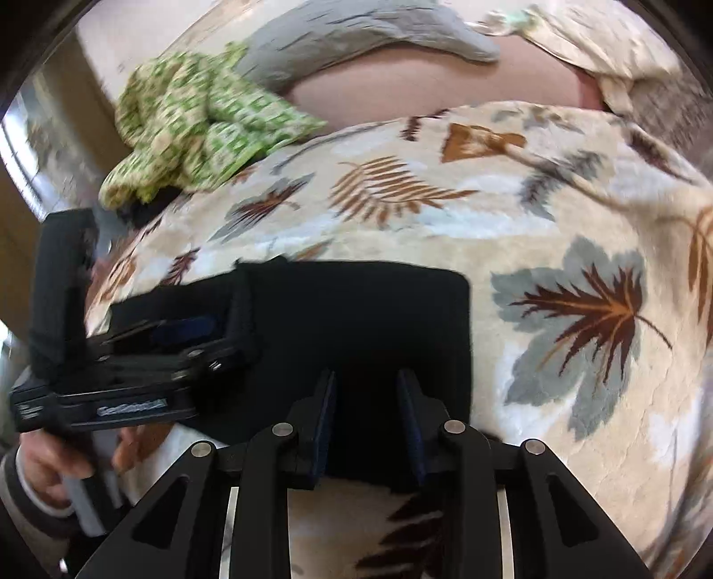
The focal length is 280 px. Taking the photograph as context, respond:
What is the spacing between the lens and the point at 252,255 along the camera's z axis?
27.1cm

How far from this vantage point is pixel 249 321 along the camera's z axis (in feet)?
0.577

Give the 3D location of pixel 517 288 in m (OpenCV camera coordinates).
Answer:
(0.102, -0.012, 0.162)

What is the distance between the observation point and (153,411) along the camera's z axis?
0.085m

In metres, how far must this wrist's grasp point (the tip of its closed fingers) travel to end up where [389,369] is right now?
0.014

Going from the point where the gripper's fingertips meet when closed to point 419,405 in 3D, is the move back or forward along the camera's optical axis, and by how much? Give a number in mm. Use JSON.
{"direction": "back", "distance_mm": 37}

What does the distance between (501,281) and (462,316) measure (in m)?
0.052

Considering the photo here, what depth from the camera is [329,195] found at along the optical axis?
11.93 inches

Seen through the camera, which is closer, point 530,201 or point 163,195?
point 530,201

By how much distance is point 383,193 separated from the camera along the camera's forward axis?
0.272 metres

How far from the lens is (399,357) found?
136mm

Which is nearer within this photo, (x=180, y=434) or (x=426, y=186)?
(x=180, y=434)

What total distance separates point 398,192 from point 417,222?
0.202 ft

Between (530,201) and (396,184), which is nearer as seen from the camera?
(530,201)

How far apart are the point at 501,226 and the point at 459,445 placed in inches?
7.36

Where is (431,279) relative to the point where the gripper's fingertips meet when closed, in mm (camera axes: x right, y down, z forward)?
(38, -52, 27)

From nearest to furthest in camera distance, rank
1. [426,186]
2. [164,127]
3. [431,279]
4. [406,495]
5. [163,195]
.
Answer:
[406,495] → [431,279] → [426,186] → [164,127] → [163,195]

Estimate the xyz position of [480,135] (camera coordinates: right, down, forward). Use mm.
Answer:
(154, -227, 288)

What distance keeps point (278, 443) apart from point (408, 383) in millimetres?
56

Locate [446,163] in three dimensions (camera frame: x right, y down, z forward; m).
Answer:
(0.097, -0.169, 0.280)

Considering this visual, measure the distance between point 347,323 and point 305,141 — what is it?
48.6cm

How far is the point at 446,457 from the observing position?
0.069 m

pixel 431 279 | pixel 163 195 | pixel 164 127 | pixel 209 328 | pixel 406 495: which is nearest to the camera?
pixel 406 495

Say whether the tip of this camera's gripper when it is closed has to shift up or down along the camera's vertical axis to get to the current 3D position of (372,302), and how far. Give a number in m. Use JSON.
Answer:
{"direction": "up", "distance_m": 0.039}

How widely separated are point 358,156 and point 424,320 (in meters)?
0.306

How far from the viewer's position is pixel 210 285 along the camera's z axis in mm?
234

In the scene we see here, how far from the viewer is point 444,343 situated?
0.437ft
